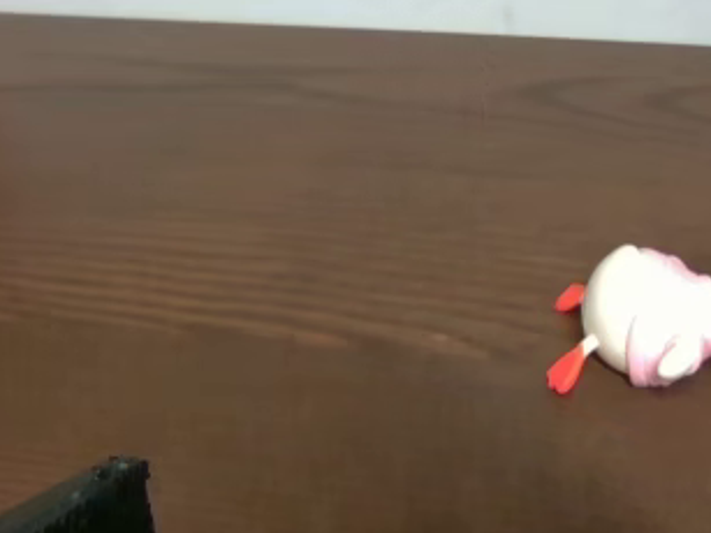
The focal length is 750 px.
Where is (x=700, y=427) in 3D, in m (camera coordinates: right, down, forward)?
(0.136, 0.064, 0.281)

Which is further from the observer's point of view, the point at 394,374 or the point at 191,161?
the point at 191,161

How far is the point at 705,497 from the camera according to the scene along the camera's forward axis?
0.848 feet

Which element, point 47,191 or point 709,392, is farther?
point 47,191

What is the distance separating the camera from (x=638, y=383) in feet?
0.949

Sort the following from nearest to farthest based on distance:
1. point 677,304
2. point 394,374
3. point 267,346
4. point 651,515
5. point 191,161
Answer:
point 651,515
point 677,304
point 394,374
point 267,346
point 191,161

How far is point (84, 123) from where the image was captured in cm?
52.4

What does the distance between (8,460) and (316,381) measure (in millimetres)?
116

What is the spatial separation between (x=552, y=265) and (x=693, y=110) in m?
0.192

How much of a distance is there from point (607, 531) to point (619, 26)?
16.41 inches

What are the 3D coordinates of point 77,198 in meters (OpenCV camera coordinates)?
(-0.152, -0.039, 0.457)

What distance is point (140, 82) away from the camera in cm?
56.8

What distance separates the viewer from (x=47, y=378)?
0.348m

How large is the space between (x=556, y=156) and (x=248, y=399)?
0.234 metres

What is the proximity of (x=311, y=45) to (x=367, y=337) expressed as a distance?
325mm

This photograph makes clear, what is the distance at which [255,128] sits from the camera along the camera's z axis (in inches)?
19.66

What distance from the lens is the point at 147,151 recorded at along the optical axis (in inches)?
19.29

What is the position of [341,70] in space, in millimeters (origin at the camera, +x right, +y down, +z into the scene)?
(-9, -143, 556)

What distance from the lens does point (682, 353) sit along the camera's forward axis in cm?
27.9

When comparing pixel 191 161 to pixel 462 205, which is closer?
pixel 462 205

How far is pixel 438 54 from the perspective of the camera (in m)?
0.565

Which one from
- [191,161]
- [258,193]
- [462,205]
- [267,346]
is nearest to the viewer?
[267,346]

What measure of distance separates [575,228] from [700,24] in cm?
25.7
